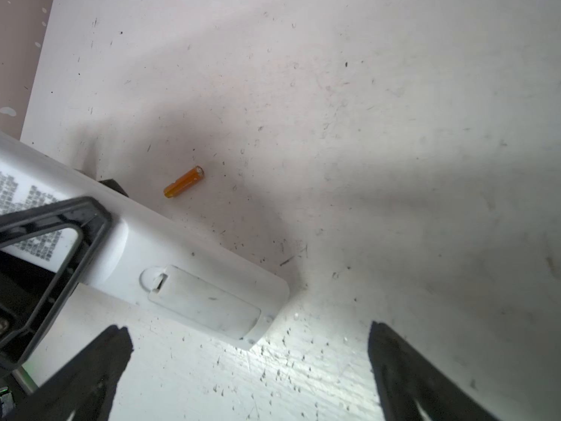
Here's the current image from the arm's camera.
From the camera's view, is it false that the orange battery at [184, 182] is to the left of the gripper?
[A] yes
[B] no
[B] no
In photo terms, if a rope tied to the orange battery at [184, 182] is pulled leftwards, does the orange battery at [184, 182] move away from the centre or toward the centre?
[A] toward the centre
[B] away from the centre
[B] away from the centre
